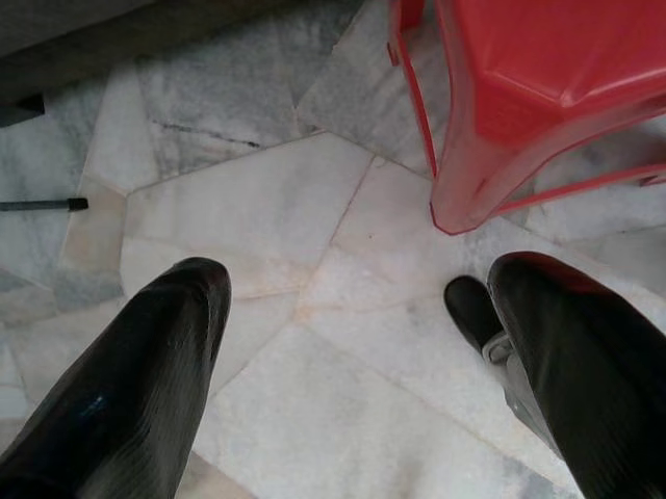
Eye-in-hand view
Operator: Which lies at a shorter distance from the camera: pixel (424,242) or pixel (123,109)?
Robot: Pixel (424,242)
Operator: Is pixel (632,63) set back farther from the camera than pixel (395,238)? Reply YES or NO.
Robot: NO
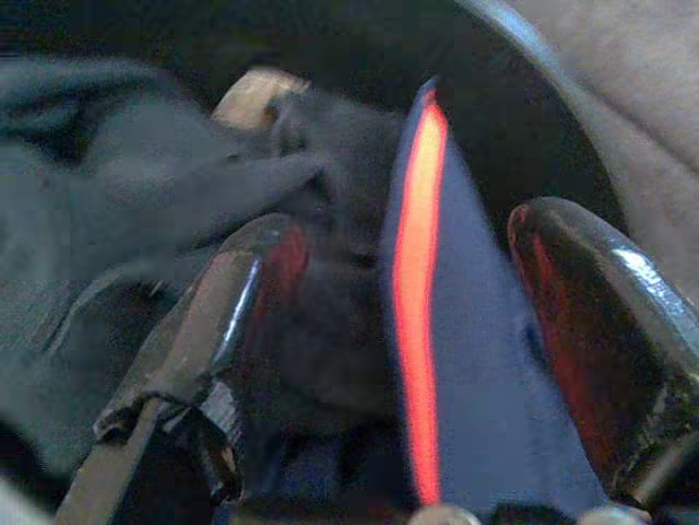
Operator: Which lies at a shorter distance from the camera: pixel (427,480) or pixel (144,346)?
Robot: Pixel (144,346)
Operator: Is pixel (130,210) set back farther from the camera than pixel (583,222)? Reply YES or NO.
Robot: YES
